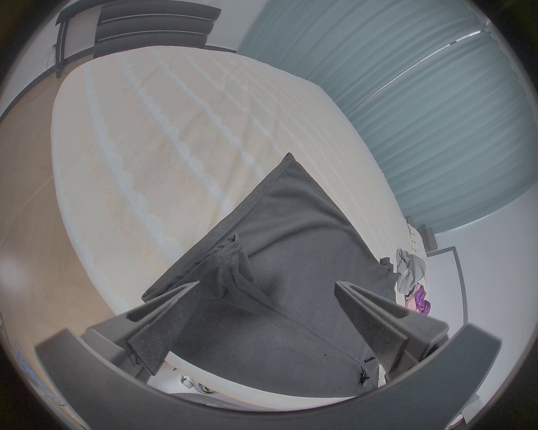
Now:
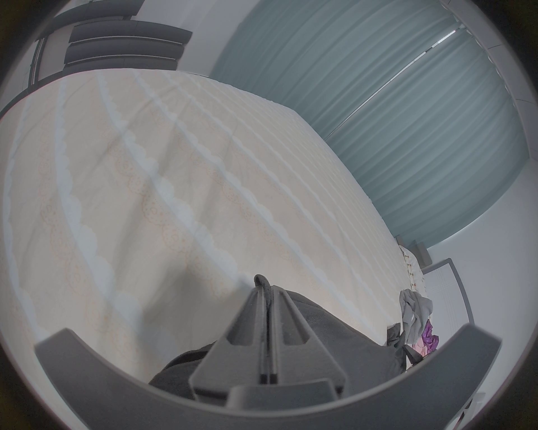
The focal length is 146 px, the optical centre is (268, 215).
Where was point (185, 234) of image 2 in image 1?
[266, 139]
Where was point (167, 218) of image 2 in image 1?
[259, 132]
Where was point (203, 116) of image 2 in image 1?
[260, 89]
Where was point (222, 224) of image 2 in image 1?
[280, 141]
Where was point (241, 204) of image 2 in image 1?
[288, 137]
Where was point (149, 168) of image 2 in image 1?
[246, 111]
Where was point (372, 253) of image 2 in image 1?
[372, 203]
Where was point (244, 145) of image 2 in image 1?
[285, 110]
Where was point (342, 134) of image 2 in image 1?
[363, 112]
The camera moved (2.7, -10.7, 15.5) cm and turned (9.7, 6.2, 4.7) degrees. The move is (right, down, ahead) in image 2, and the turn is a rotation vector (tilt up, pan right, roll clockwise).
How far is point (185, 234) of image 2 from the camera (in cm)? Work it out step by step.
Same point in image 1: (266, 139)
Lens distortion: too large to triangulate
Depth ≈ 10.8 cm
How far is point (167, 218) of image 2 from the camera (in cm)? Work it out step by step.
Same point in image 1: (259, 132)
Lens distortion: too large to triangulate
Depth ≈ 10.4 cm
